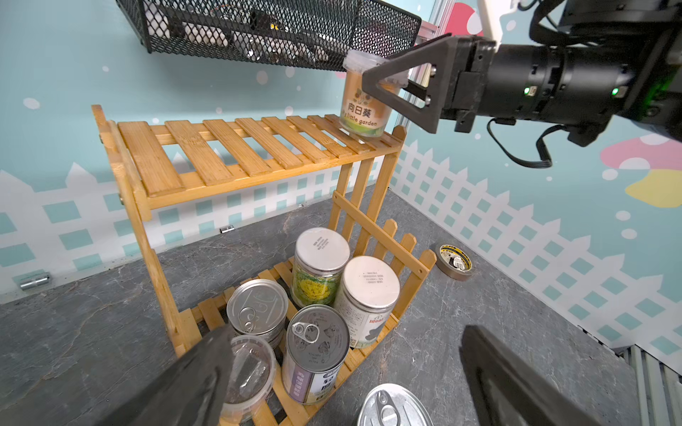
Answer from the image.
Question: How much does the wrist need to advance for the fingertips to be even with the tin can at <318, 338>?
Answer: 12cm

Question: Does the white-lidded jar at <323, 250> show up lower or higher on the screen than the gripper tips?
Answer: higher

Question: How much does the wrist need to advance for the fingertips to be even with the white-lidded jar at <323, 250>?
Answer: 23cm

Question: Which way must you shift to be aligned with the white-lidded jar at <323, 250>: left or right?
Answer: left

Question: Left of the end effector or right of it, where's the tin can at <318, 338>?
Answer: left

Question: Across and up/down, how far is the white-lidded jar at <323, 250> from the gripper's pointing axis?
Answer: left: 3cm, then down: 13cm

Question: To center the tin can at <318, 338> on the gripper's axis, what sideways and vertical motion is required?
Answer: left: 3cm, then down: 17cm

